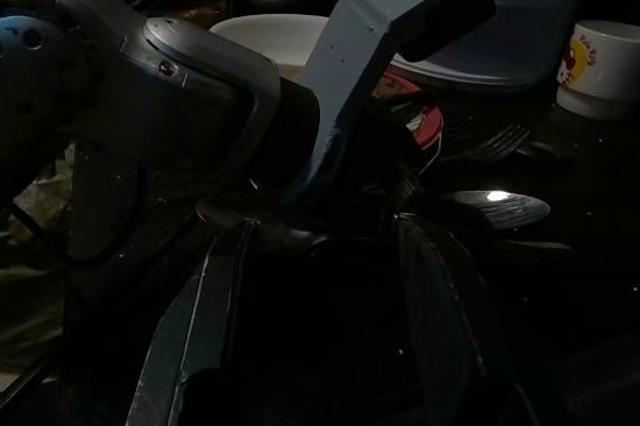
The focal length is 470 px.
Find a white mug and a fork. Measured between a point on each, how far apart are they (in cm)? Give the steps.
White mug: pixel (610, 59), depth ≈ 42.9 cm
Fork: pixel (498, 147), depth ≈ 38.5 cm
Gap across the image ≈ 14.7 cm
Depth gap = 42.9 - 38.5 = 4.4 cm
Distance = √(gap across the image² + depth gap²) = √(14.7² + 4.4²) = 15.3 cm
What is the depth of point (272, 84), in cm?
19.6
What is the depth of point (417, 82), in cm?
52.0
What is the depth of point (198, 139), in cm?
19.2
